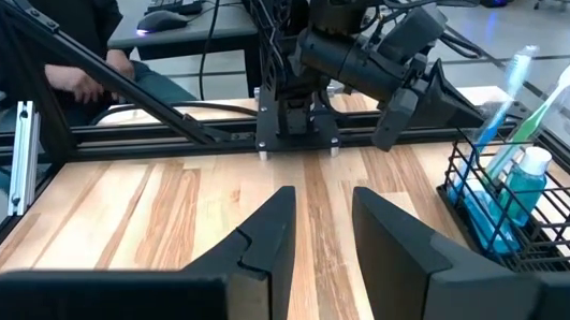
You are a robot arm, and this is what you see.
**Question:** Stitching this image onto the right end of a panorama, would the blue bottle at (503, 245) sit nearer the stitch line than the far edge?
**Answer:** No.

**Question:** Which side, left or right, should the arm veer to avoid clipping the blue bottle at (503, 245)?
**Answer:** Left.

